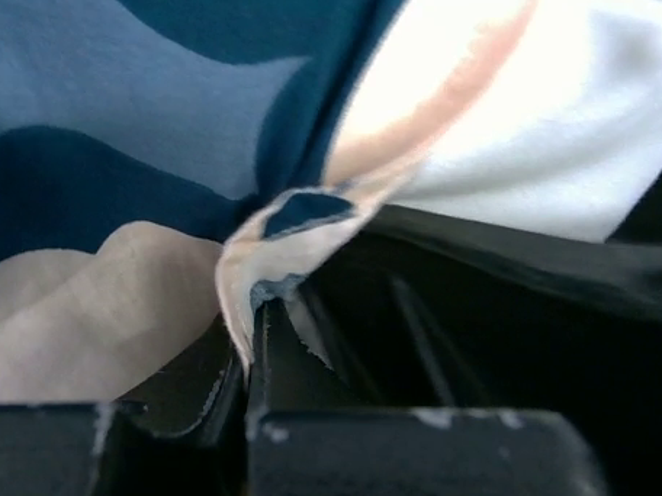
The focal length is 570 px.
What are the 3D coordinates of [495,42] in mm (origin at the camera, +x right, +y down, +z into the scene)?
(40, -50, 140)

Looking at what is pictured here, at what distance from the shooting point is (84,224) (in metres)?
0.140

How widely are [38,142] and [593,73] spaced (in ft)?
0.441

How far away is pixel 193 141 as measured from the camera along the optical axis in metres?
0.136

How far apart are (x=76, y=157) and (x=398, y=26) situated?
85mm

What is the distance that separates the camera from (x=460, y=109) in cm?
14.0

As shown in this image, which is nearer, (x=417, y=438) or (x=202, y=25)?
(x=417, y=438)

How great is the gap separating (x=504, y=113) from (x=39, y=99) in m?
0.110

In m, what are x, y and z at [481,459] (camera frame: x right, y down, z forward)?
(0.008, 0.012, 0.033)

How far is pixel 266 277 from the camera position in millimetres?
123

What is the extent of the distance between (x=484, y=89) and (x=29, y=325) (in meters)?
0.127

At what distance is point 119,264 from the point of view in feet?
0.462

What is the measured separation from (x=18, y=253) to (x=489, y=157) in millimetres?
121

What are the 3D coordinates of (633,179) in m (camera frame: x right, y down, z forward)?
(0.077, -0.018, 0.151)

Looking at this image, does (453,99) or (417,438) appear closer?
(417,438)

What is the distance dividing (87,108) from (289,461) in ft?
0.402

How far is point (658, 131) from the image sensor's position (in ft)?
0.483

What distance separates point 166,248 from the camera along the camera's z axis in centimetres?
14.0

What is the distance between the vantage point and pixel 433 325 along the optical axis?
0.355 feet

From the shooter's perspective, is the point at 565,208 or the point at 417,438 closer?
the point at 417,438

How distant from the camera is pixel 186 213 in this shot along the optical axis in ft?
0.462
